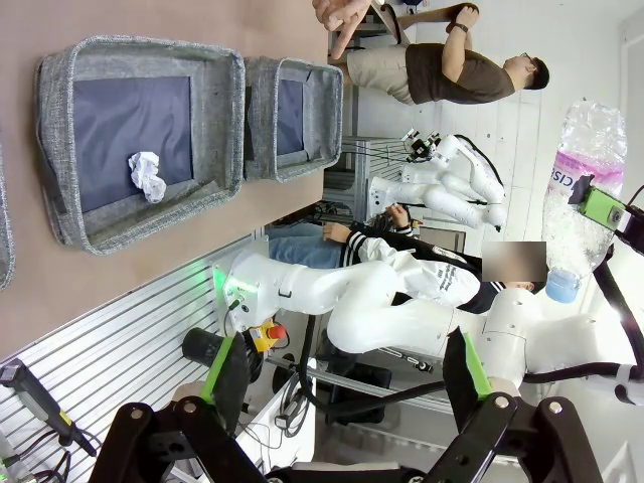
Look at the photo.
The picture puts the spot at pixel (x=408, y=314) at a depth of 0.72 m.
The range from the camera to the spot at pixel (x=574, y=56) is 2.34 m.
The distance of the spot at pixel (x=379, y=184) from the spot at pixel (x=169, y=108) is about 1.59 m.
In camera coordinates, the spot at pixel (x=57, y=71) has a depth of 0.24 m.
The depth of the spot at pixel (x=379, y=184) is 1.95 m.
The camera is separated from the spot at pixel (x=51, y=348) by 0.46 m.
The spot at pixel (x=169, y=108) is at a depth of 0.46 m.
